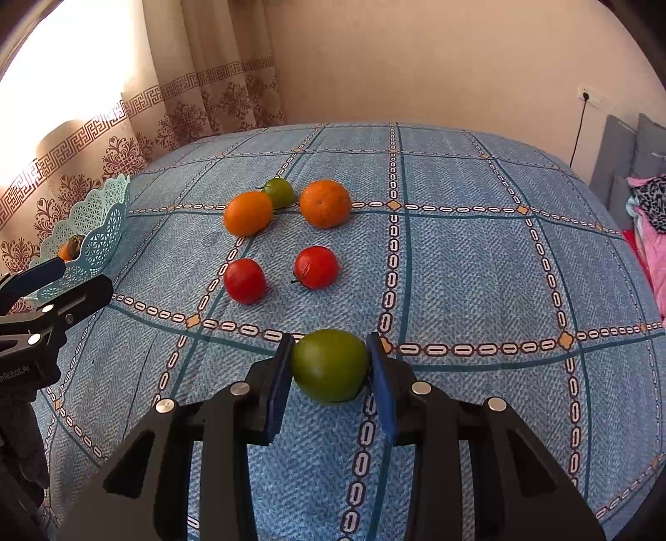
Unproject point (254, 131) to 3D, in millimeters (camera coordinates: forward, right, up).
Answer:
(442, -151, 288)

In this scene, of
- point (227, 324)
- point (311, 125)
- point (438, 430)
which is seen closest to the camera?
point (438, 430)

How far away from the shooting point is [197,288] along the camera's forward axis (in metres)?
0.18

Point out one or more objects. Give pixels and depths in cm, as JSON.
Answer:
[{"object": "green fruit", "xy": [330, 365], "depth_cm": 9.7}, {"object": "bed", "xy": [479, 258], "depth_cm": 16.4}]

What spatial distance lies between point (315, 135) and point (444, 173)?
21.5cm

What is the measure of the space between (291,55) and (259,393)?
124.7 centimetres

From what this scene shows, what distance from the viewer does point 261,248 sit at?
200mm

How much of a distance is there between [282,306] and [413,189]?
0.533 feet

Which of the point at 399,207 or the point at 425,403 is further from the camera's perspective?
the point at 399,207

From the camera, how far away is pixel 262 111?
0.96m

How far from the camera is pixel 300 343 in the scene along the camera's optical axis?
10.7 centimetres

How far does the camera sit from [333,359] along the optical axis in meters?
0.10

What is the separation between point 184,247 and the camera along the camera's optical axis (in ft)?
0.69

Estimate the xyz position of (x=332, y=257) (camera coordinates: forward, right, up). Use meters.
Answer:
(0.160, 0.001, 0.011)

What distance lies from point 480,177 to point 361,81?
0.96 m

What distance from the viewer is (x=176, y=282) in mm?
185

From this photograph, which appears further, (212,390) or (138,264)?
(138,264)

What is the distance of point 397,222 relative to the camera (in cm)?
20.2
